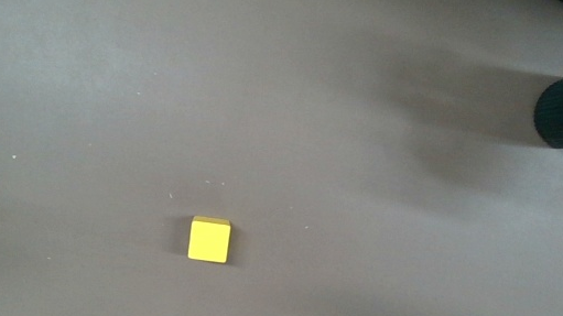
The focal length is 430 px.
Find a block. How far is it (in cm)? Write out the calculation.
Pixel: (208, 242)
Endpoints: (207, 260), (212, 218)
Span in the image = √((212 − 207)² + (260 − 218)²) = 42 px
Real span ≈ 5.4 cm
Depth = focal length × real span ÷ span in the image = 430 × 5.4 ÷ 42 = 55.3 cm
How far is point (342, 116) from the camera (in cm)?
57.7
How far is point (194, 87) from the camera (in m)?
0.571
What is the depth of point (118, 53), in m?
0.565
